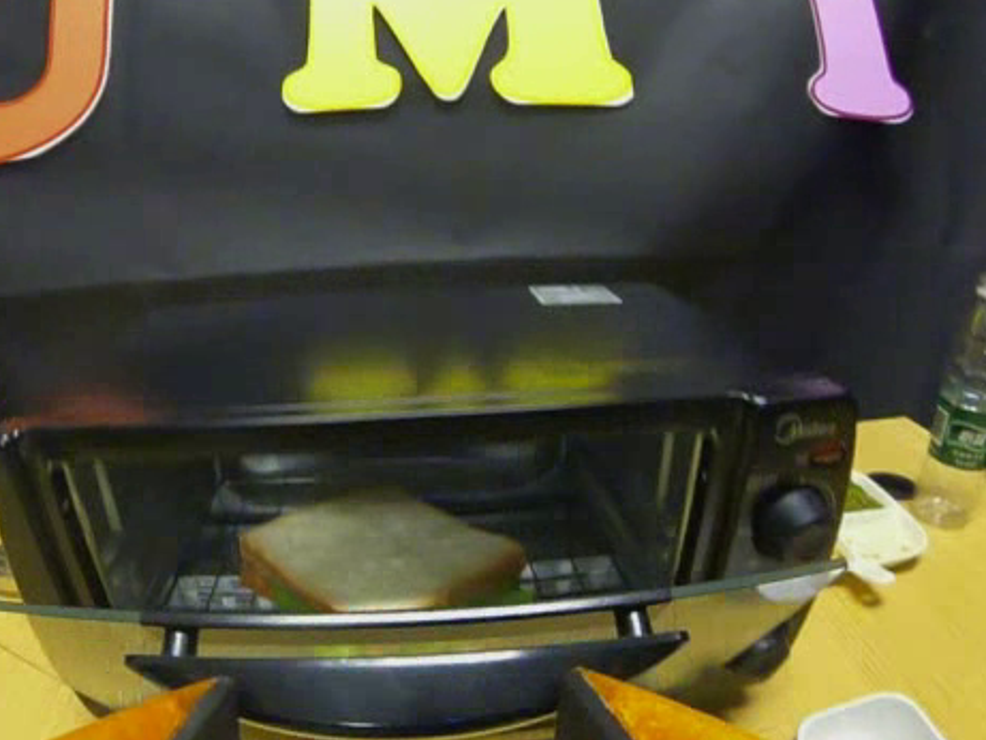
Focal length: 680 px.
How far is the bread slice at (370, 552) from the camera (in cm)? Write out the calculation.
Physical size ≈ 13.3 cm
Endpoints: (240, 558), (520, 546)
Size in pixels = √((520 - 240)² + (558 - 546)²) = 280 px
Distance from the camera = focal length × physical size / size in pixels = 680 × 13.3 / 280 = 32.3 cm
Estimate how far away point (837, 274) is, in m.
0.610
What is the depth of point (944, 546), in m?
0.370
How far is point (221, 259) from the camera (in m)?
0.570
